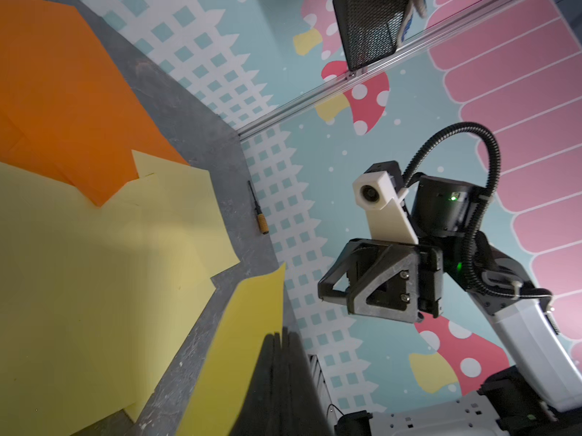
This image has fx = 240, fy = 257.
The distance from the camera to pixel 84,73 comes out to 28 centimetres.
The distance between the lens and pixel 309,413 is 6 centimetres.
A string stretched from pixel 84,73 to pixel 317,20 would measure 48 centimetres.
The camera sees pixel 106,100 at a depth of 30 centimetres.
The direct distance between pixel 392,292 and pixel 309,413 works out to 21 centimetres.
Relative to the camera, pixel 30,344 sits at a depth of 17 centimetres.
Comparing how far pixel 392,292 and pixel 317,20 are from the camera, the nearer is pixel 392,292.
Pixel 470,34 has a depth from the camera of 71 centimetres.
